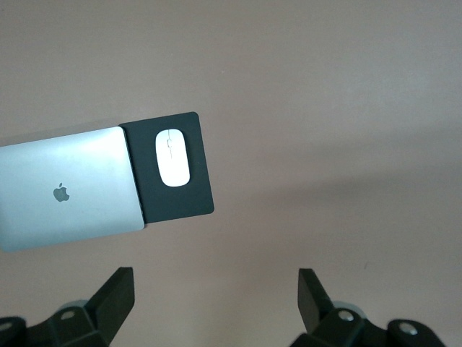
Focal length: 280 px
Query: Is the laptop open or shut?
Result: Shut
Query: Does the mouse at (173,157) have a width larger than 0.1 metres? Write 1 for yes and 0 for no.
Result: 0
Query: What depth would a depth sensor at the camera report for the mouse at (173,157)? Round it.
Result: approximately 0.55 metres
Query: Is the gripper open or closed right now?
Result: The gripper is open.
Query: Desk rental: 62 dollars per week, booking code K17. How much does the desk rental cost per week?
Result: The desk rental costs 62 dollars per week.
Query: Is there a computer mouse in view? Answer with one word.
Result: Yes
